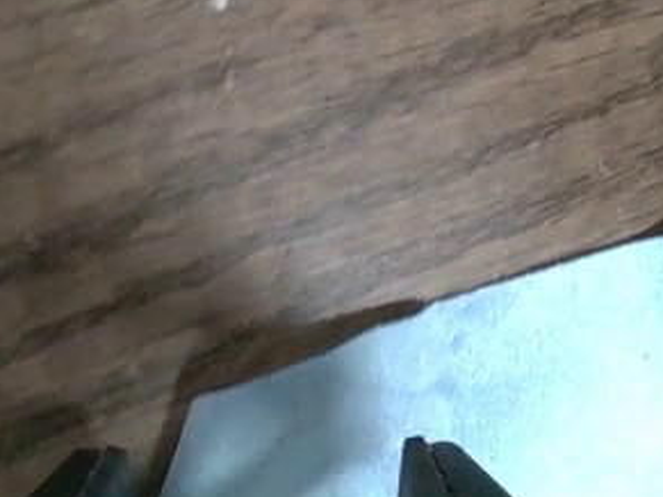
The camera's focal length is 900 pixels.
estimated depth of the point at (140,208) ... 0.094 m
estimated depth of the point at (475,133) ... 0.108 m
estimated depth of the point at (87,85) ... 0.089 m
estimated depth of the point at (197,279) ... 0.098 m
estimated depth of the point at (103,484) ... 0.083 m
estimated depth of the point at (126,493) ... 0.094 m
